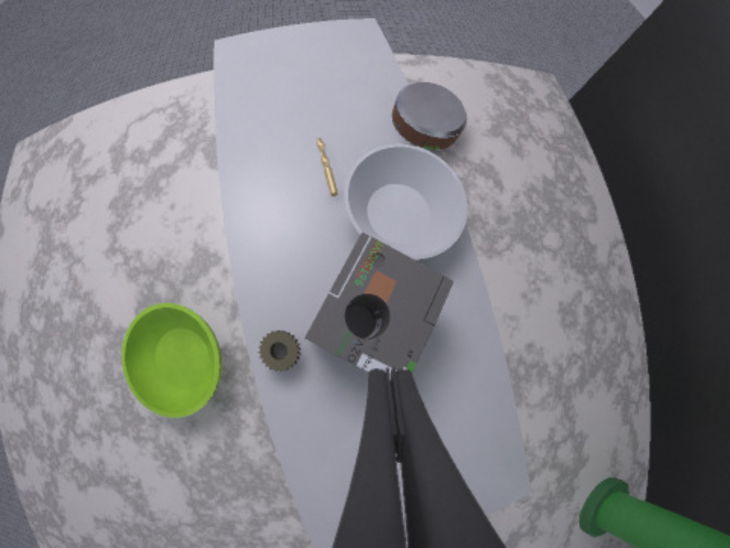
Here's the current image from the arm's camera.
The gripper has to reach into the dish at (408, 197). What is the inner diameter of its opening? 111 millimeters
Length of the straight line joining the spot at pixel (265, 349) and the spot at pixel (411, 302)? 130 millimeters
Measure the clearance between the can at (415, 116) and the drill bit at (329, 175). 84 millimeters
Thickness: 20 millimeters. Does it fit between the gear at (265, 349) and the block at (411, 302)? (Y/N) N
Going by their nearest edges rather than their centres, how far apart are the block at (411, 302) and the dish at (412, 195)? 6 millimeters
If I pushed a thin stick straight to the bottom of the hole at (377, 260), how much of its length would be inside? 4 millimeters
